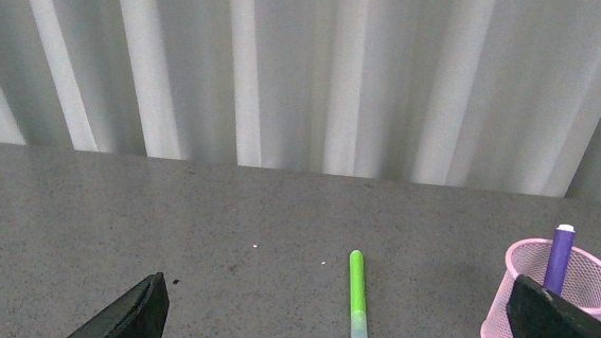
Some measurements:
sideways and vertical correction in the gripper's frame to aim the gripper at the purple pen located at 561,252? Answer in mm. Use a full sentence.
The alignment correction needed for the purple pen located at 561,252 in the tool frame is 223 millimeters right and 151 millimeters down.
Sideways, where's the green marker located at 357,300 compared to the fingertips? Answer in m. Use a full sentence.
Compared with the fingertips, the green marker located at 357,300 sits off to the side by 0.055 meters right.
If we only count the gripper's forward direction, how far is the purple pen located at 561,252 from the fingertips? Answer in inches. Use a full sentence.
The fingertips would come level with the purple pen located at 561,252 after a forward move of 8.6 inches.
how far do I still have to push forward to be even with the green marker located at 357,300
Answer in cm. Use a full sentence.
The approach depth from the fingertips to the green marker located at 357,300 is about 24.9 centimeters.
